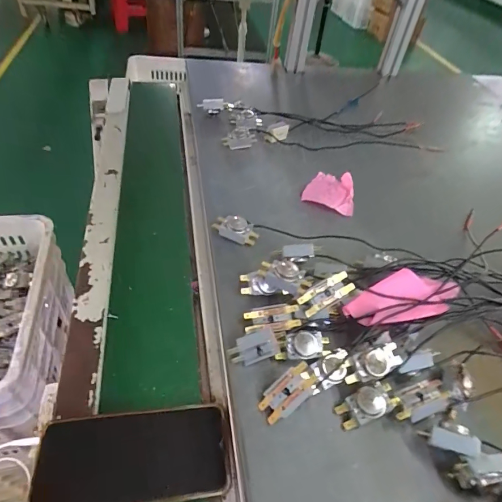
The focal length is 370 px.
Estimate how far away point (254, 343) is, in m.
0.361
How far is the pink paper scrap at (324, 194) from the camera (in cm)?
60.7
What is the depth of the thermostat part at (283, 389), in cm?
34.1
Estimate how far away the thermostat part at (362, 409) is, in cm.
34.8
